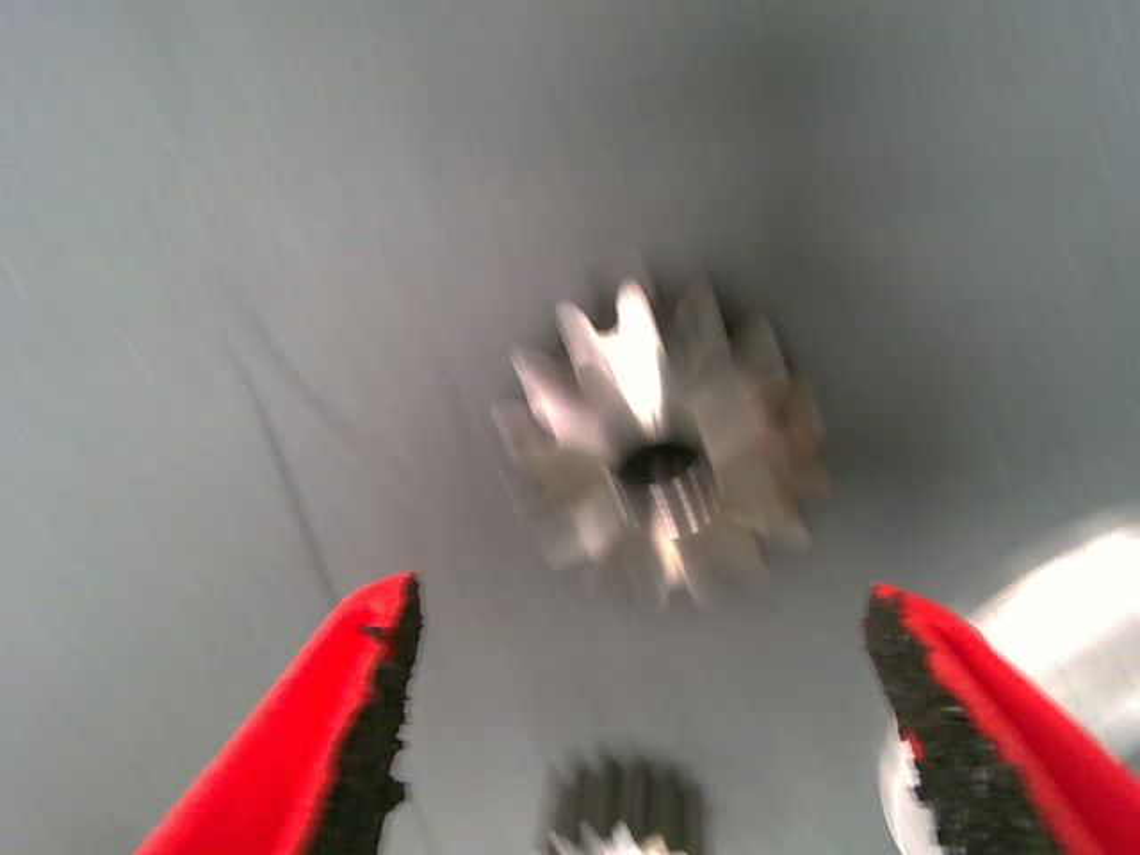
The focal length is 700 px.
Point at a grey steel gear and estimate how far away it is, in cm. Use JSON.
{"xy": [615, 464], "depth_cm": 14.0}
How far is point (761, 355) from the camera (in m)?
0.130
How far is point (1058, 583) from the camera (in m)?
0.139
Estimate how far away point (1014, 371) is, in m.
0.128
